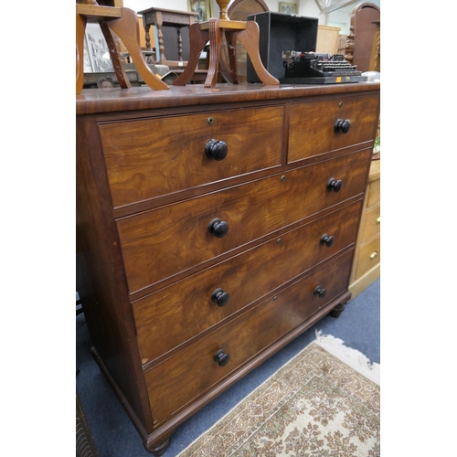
Query: Distance from camera: which is greater, the black typewriter or the table leg at [114, 56]?
Result: The black typewriter.
Query: which is nearer, pixel [323, 130] or the chair leg at [134, 46]
Result: The chair leg at [134, 46].
Query: What's the depth of pixel [310, 122] in this frame? Give it in m. No need to be exact.
Result: 1.6 m.
